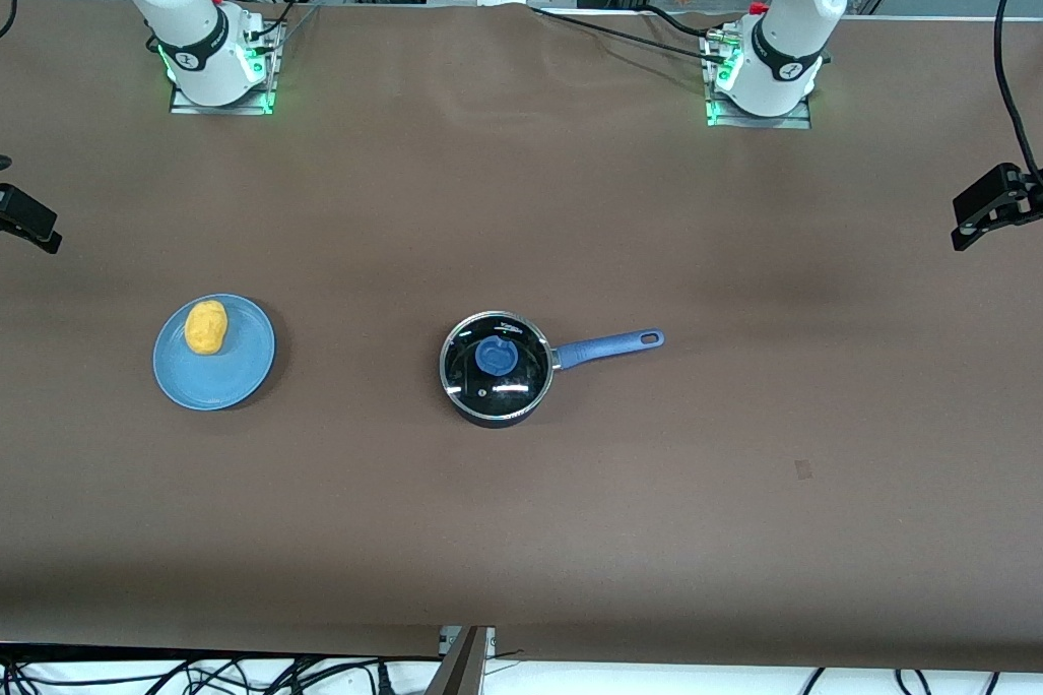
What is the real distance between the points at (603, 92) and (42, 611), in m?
1.269
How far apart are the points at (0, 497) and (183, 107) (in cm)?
74.6
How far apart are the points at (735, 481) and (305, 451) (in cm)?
67.8
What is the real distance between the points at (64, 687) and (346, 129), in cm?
99.9
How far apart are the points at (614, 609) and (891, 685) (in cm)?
40.8
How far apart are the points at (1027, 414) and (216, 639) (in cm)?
130.7
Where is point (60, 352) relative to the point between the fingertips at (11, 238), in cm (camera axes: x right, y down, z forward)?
-21.5, 12.4, 41.5
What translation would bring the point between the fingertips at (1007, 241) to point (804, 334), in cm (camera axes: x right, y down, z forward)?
4.3, 8.3, 48.4
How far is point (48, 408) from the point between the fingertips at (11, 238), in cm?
49.4
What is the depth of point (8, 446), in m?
1.051
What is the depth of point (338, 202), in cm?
119.6
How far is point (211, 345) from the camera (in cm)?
107.4
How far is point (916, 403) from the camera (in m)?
1.072
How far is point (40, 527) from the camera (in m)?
1.014
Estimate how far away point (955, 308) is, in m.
1.126
